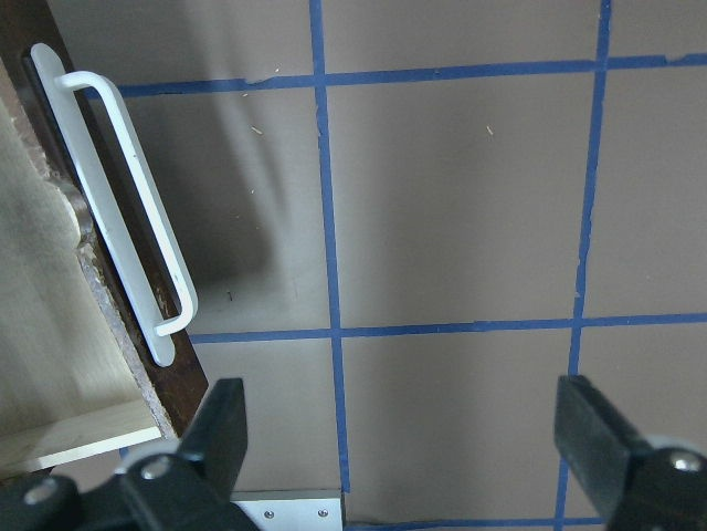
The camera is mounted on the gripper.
Please give distance of the handle at (122, 210) from the spot at (207, 354).
0.236 m.
how far between the spot at (588, 39) and the spot at (196, 407)
0.422 m.
how much further back is the spot at (240, 288) compared to the handle at (122, 210)
0.178 m.
Verify: the spot at (536, 488) has smaller depth from the camera than the spot at (196, 407). Return a boolean.
False
